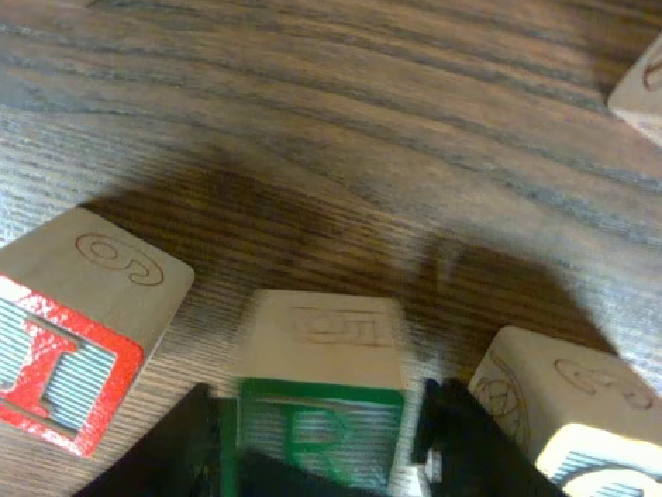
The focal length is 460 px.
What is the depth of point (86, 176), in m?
0.095
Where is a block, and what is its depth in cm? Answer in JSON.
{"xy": [73, 294], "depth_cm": 7.5}
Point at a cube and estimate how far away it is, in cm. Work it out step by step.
Location: (319, 368)
Opposite edges: (239, 380), (403, 396)
Span in pixels = sqrt((403 - 239)^2 + (396 - 380)^2) = 165 px
Real span ≈ 2.7 cm
Depth = focal length * real span / span in pixels = 460 * 2.7 / 165 = 7.5 cm
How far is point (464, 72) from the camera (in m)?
0.083
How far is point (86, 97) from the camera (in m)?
0.089
